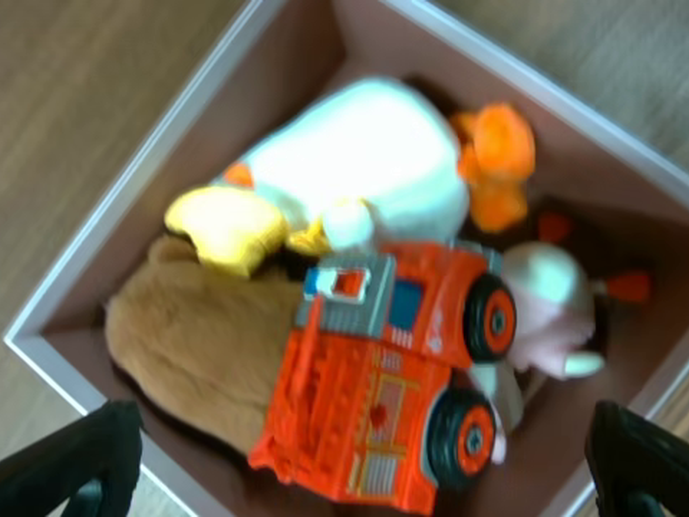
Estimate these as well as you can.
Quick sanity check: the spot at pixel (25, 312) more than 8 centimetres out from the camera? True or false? True.
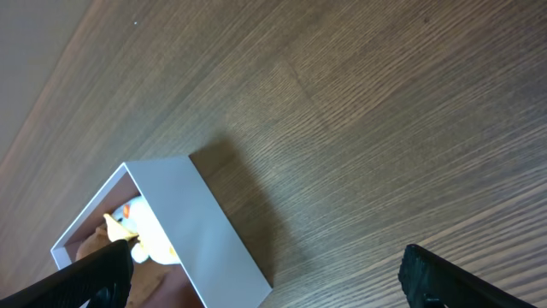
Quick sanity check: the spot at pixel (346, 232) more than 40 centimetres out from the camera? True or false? False.
